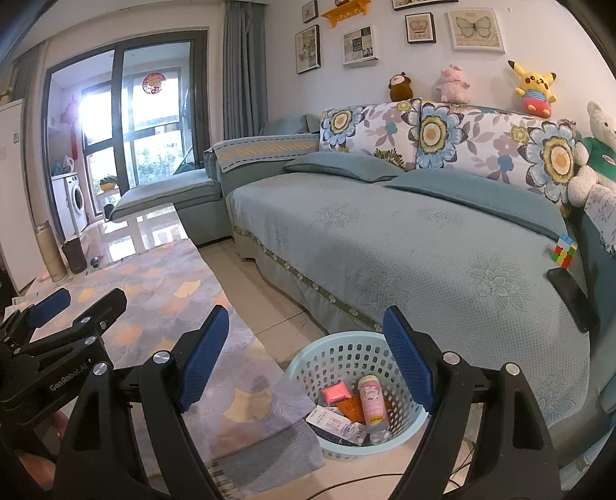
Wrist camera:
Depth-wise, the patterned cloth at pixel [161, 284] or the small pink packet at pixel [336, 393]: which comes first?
patterned cloth
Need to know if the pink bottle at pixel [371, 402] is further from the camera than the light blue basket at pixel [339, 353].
No
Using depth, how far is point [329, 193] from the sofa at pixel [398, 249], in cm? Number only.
40.8
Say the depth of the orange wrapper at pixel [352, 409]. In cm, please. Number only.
43.5
